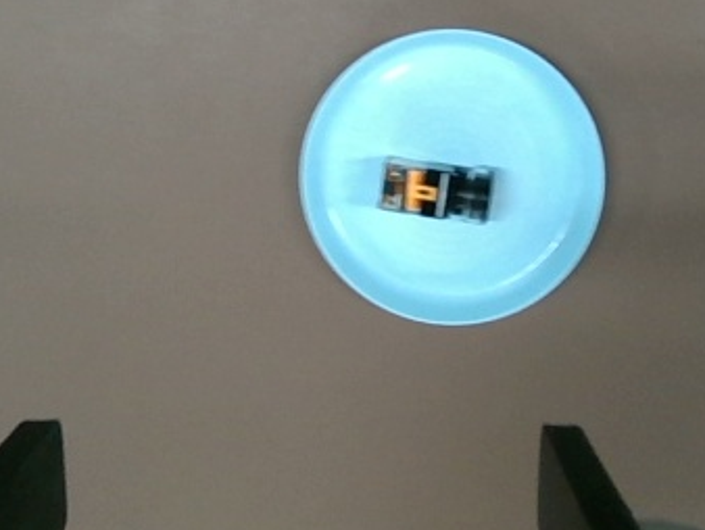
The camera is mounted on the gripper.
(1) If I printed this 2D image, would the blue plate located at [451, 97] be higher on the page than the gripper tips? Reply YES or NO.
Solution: YES.
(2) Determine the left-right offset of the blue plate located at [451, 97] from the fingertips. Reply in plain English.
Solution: Roughly 7.1 centimetres to the right.
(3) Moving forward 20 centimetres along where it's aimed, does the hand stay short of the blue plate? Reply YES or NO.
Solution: YES.
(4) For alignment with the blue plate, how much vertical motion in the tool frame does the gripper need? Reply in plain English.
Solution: Move 7.3 centimetres up.
